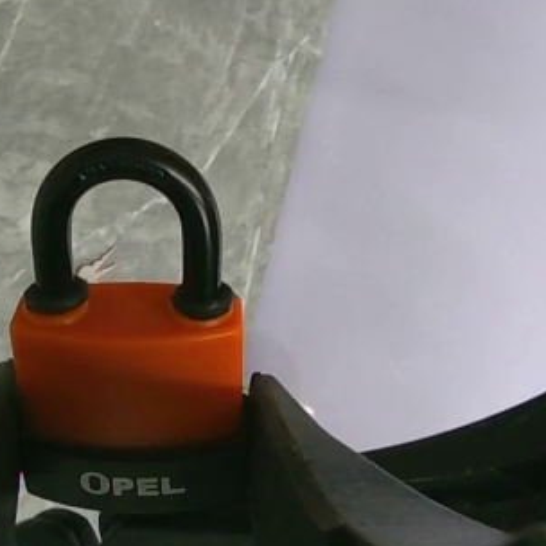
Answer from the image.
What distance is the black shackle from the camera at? 109 mm
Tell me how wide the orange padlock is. 40 mm
